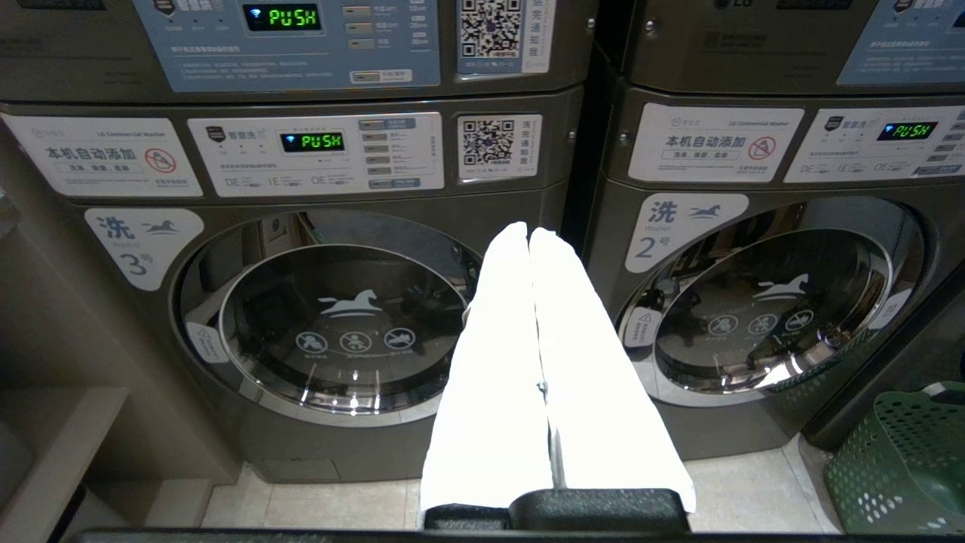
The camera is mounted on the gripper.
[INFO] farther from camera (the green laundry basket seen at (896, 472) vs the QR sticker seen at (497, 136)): green laundry basket
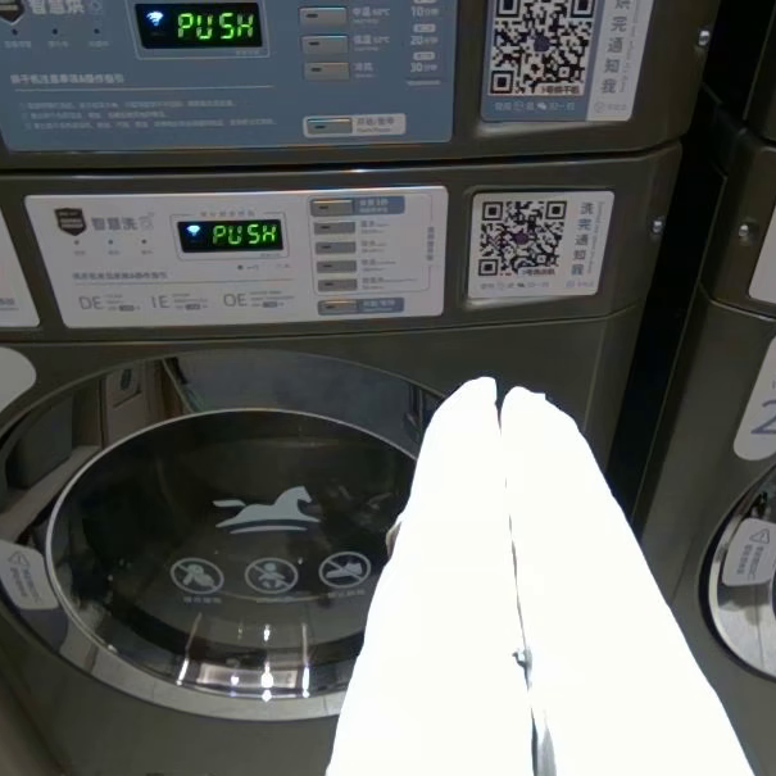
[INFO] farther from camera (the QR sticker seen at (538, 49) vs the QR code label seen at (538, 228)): QR code label
